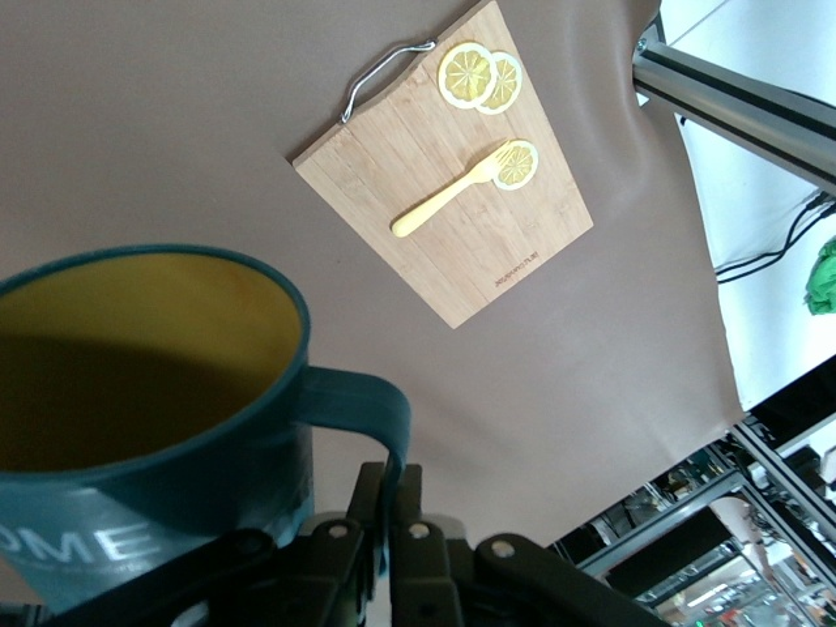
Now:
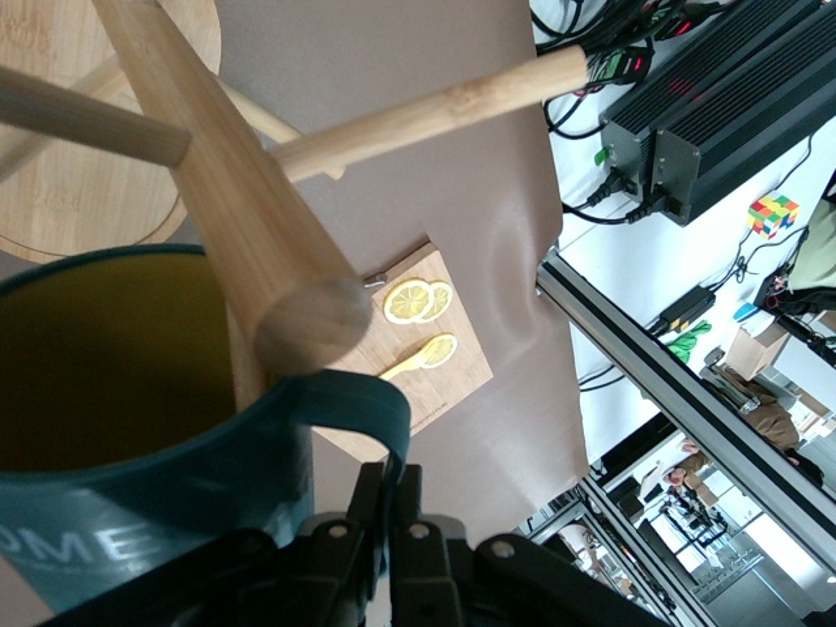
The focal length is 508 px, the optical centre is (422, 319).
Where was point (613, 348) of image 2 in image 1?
[732, 115]
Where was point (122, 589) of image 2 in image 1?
on the gripper
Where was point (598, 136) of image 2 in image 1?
out of view
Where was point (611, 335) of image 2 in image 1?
[730, 99]
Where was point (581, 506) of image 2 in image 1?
[739, 476]
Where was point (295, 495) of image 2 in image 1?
on the gripper
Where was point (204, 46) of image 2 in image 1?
out of view
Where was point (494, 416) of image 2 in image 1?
[604, 295]
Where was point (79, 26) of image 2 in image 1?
out of view
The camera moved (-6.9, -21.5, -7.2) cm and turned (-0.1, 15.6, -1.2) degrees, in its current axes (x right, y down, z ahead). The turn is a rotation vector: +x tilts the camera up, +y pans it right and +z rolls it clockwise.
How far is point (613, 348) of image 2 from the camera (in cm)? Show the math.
In image 1: (732, 115)
Lens distortion: small
With the camera's turn undone = (732, 115) rotated by (0.1, -15.6, 1.2) degrees = (569, 142)
Parallax in y = 142 - 348 = -206 px
Pixels from centre = 142 - 319 = -177 px
Depth = (focal length * move down - pixels from centre * move ahead) / parallax = (508 * (-21.5) - (-177) * (-7.2)) / (-206) = (-10922 - 1274.4) / (-206) = -12196.4 / (-206) = 59.2 cm
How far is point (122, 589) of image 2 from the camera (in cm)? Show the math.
In image 1: it moves with the camera, so can't triangulate
Depth by eye: about 9.5 cm
